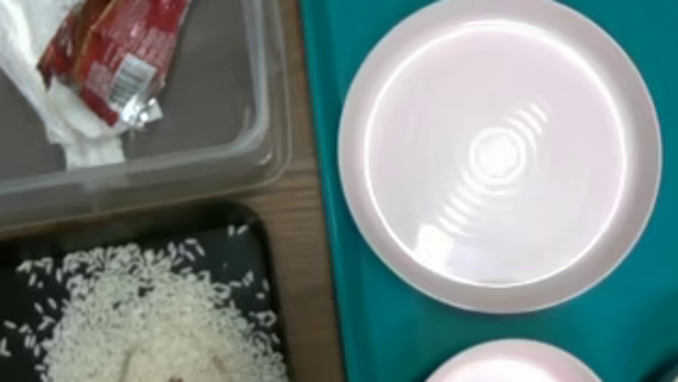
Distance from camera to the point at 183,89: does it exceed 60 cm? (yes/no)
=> No.
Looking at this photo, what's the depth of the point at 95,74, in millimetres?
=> 394 mm.
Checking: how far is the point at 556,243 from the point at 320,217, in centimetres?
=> 13.9 cm.
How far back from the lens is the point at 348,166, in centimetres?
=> 39.5 cm.
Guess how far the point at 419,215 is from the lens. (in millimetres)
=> 401 mm.
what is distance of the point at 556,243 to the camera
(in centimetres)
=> 39.5 cm.
